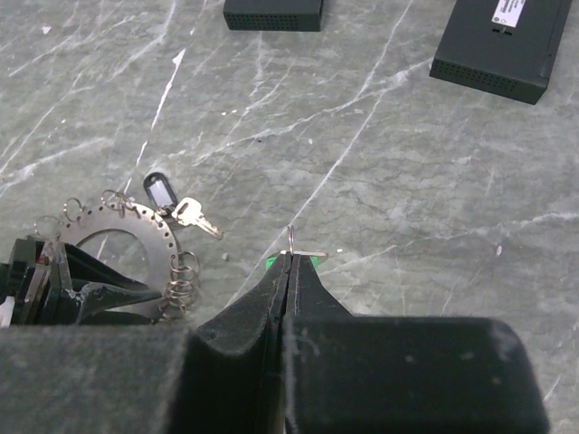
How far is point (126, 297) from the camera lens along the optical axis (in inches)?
10.58

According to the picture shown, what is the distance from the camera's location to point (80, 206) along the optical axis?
38.0cm

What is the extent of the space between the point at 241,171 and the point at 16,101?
0.899 ft

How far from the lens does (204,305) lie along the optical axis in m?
0.333

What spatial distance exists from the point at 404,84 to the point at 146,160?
26.1 centimetres

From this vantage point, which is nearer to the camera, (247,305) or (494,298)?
(247,305)

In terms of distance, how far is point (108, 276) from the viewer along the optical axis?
29.1cm

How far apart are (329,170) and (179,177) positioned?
0.465ft

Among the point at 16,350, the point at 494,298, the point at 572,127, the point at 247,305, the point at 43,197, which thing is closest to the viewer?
the point at 16,350

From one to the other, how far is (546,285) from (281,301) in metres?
0.286

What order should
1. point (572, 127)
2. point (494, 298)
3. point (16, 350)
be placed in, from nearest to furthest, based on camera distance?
point (16, 350), point (494, 298), point (572, 127)

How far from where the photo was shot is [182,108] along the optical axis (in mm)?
401

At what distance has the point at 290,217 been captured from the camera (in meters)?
0.346

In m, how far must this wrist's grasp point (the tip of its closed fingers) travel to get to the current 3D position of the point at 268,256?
0.190

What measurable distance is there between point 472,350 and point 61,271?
0.790 feet

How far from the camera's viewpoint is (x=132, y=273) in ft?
1.153

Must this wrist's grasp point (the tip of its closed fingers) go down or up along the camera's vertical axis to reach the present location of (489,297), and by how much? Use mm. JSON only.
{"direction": "down", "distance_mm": 45}

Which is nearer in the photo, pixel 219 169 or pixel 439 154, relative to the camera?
pixel 439 154

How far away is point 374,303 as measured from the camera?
311mm

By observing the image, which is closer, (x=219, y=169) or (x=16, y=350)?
(x=16, y=350)

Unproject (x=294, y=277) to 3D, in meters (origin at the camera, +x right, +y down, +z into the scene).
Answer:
(0.002, 0.018, 0.116)

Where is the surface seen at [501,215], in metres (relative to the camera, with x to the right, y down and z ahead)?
(0.177, -0.001, 0.317)

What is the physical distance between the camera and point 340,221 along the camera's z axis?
1.107 ft

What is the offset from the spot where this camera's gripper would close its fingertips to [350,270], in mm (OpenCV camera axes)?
(49, 26, 173)

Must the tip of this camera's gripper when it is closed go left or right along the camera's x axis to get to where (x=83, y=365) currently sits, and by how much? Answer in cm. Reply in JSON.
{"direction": "left", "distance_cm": 1.9}

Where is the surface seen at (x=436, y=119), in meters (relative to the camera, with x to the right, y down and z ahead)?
(0.136, -0.090, 0.354)

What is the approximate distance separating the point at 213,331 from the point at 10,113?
476 mm
